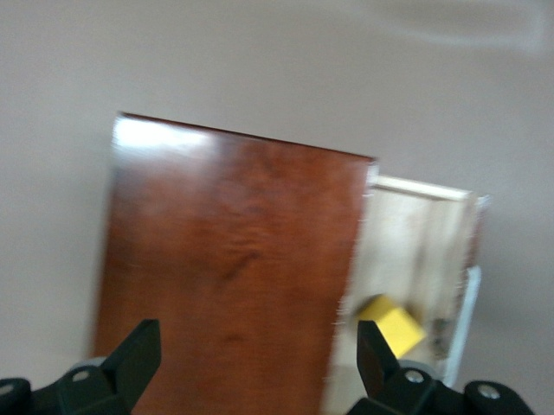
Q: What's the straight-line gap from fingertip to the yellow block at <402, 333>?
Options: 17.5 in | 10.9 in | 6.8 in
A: 10.9 in
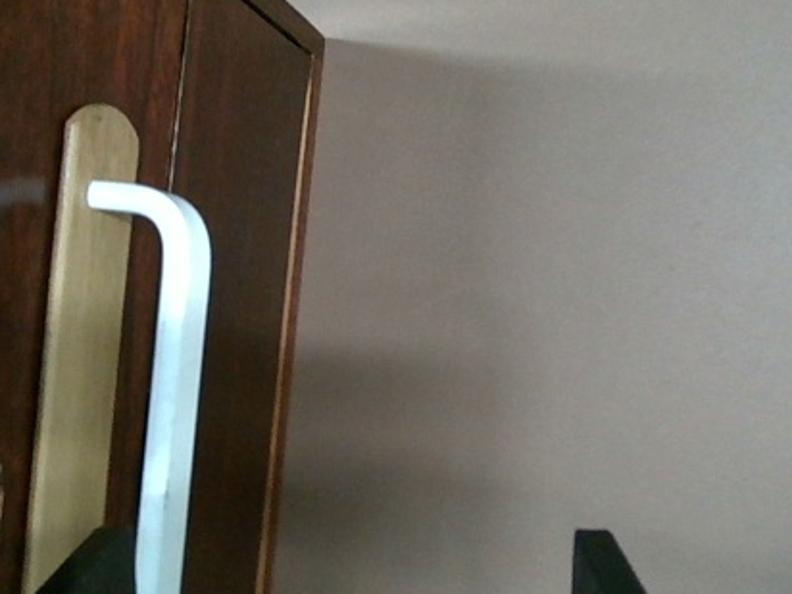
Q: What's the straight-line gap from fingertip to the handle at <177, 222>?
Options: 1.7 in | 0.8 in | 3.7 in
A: 3.7 in
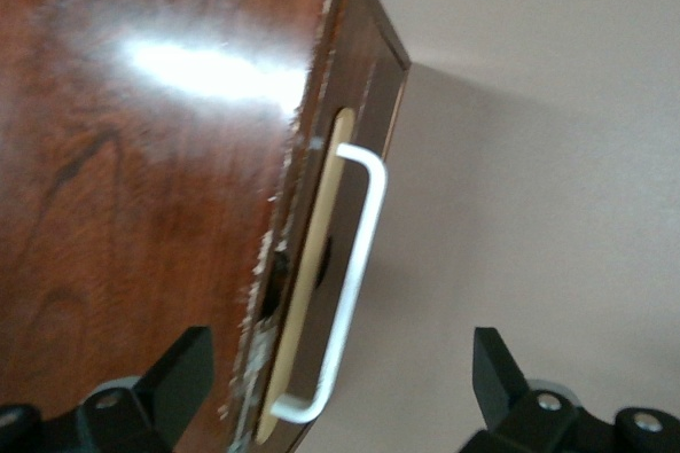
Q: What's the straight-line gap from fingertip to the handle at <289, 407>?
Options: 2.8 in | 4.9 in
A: 4.9 in
